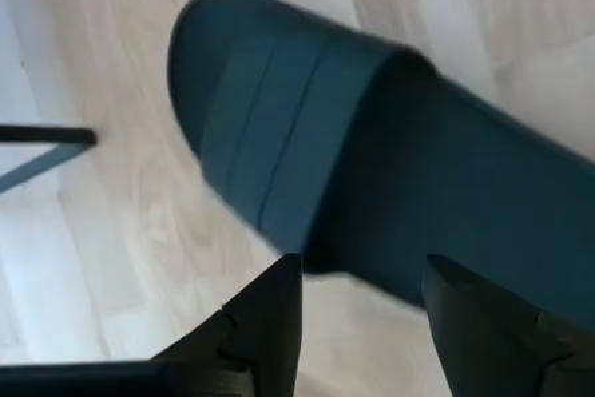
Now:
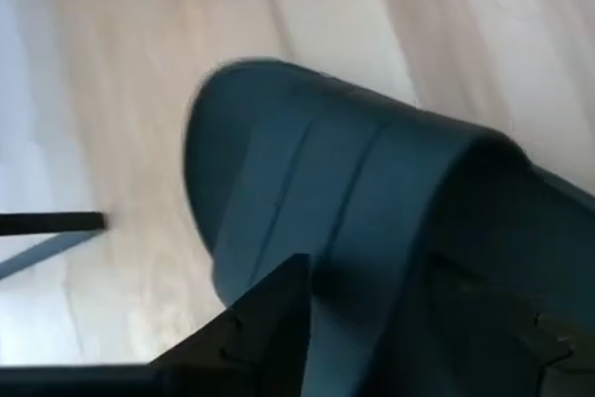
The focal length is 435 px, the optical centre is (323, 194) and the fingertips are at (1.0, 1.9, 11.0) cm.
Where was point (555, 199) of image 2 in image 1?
[462, 107]
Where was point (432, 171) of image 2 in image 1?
[359, 82]
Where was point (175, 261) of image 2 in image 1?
[163, 172]
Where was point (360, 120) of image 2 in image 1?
[311, 36]
